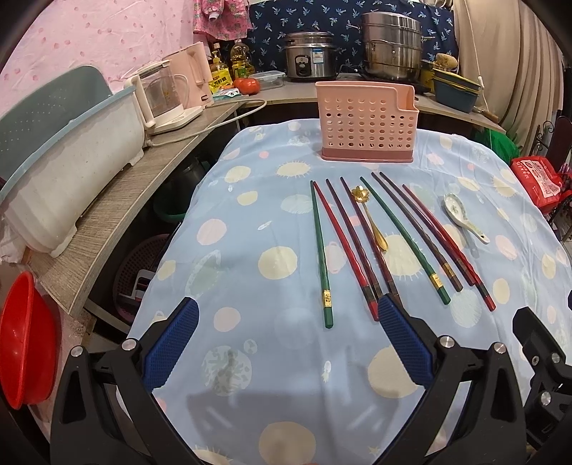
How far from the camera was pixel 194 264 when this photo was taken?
0.867 ft

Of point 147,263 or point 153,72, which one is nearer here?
point 153,72

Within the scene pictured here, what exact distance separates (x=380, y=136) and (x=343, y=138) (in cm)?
6.8

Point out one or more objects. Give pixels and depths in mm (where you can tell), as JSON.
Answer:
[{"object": "red plastic basin", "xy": [25, 339]}, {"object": "steel rice cooker", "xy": [310, 55], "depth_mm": 729}]

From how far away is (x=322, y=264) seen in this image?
0.244m

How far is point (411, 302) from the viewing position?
0.644 ft

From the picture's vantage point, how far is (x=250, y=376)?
168 mm

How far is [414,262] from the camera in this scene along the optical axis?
0.228 meters

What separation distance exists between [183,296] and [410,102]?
0.491 meters

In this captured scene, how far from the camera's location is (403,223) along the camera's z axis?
0.270 metres

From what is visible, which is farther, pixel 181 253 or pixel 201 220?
pixel 201 220

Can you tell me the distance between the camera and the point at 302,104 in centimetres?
71.1

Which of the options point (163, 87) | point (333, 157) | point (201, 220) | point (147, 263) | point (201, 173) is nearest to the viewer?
point (201, 220)

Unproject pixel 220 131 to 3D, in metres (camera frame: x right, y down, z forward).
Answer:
(-0.234, -0.357, 0.703)

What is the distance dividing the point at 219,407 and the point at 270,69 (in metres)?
1.473

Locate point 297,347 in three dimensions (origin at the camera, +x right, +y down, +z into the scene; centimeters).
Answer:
(1.1, 10.7, 18.4)

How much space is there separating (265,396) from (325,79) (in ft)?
3.652

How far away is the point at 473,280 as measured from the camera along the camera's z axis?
0.188 meters
